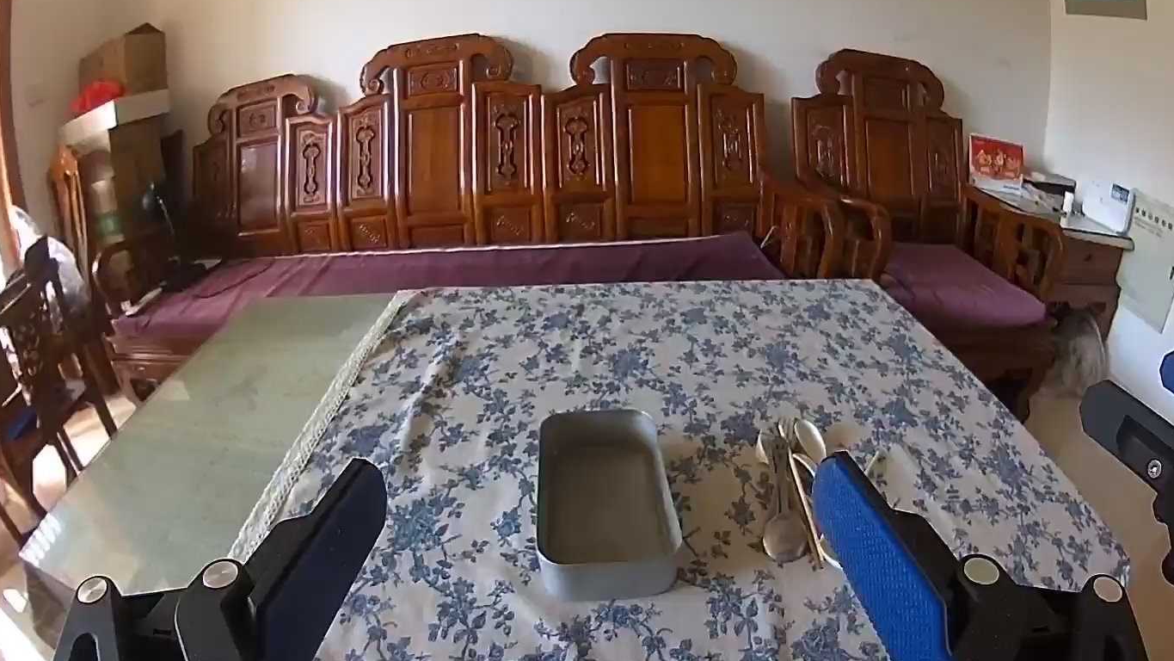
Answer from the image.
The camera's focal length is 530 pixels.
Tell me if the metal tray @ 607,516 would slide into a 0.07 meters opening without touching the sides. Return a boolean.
false
